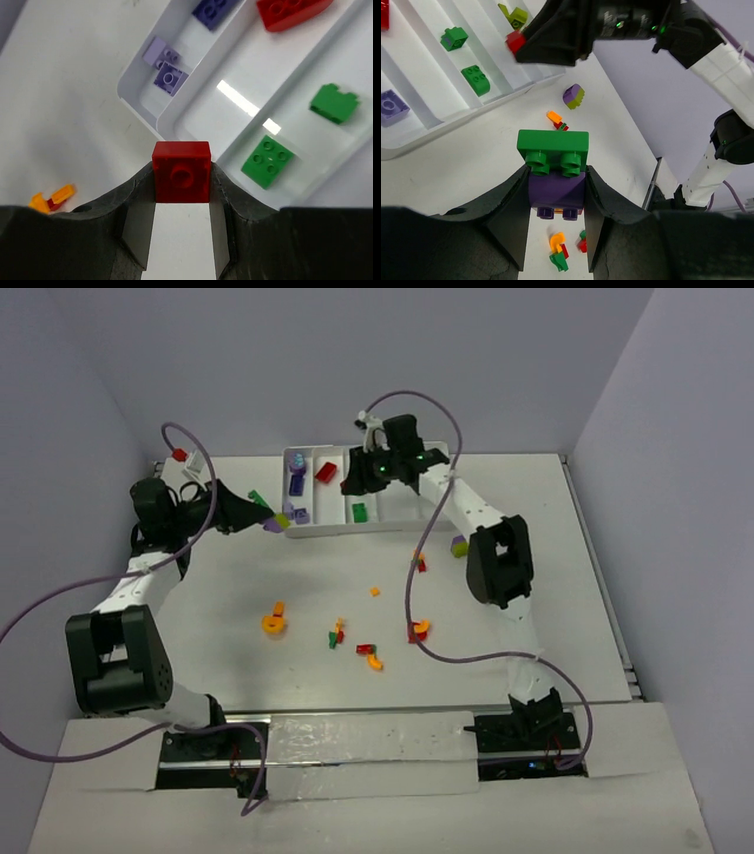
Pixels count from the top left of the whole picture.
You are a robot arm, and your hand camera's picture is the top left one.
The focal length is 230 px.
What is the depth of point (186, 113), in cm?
28.1
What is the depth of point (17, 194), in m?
0.437
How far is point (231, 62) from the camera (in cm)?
26.1
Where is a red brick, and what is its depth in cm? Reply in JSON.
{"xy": [181, 170], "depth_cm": 12.7}
